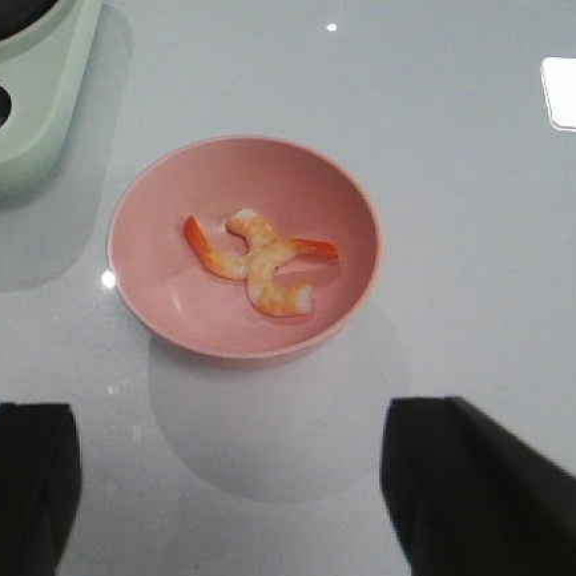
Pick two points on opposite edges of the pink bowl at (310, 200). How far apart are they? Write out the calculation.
Physical size ≈ 13.1 cm
Edge pixels: (108, 247), (381, 247)
Size in the image = 381 - 108 = 273 px
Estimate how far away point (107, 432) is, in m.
0.331
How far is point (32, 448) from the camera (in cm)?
9.2
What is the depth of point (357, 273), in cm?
32.4
